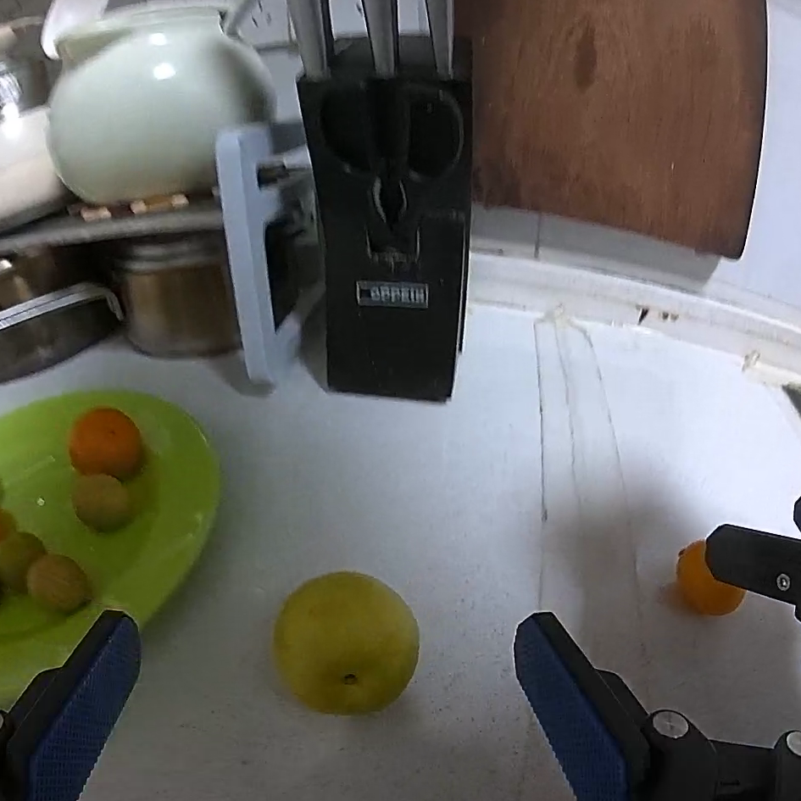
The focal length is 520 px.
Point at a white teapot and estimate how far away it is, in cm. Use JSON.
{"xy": [156, 104], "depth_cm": 22.6}
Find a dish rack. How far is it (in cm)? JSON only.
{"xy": [253, 260], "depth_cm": 27.0}
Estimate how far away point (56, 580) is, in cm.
19.8
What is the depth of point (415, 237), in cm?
26.6
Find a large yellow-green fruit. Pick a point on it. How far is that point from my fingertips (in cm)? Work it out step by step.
Where the fingertips would meet: pixel (326, 610), depth ≈ 13.1 cm
Large yellow-green fruit: pixel (347, 644), depth ≈ 15.6 cm
Forward = object depth - fingertip depth = 15.6 - 13.1 = 2.5 cm
Right of the fingertips ≈ 0.6 cm
Down from the fingertips ≈ 1.8 cm
Distance = sqrt(forward^2 + right^2 + down^2) = sqrt(2.5^2 + 0.6^2 + 1.8^2) = 3.1 cm
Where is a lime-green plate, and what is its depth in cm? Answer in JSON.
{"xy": [181, 511], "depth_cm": 24.0}
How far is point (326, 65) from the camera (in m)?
0.197
